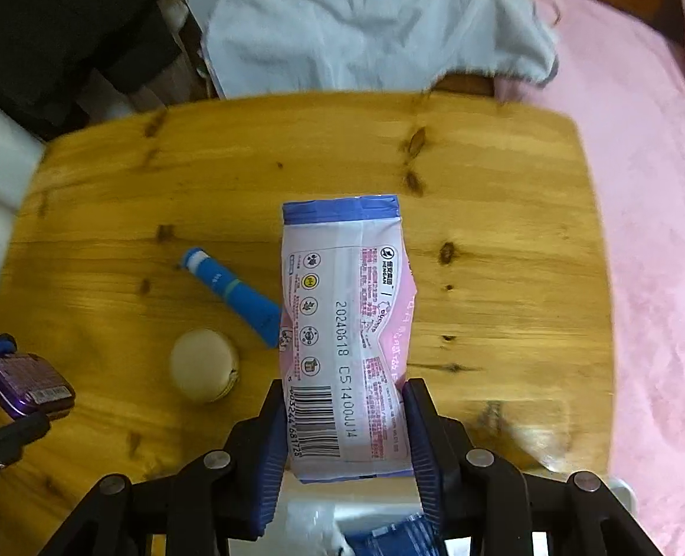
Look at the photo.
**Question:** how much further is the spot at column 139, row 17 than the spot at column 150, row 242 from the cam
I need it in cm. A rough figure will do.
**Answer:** about 7cm

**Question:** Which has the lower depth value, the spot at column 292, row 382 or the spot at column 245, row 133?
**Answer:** the spot at column 292, row 382

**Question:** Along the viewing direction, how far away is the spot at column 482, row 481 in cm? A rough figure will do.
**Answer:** about 6cm

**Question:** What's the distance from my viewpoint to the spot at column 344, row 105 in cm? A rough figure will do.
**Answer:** about 31cm

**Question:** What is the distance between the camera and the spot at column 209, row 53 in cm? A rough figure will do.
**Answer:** about 47cm

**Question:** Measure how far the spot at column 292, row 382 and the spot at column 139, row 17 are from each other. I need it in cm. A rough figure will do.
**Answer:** about 55cm

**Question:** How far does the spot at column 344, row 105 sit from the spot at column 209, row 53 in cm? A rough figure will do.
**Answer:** about 34cm

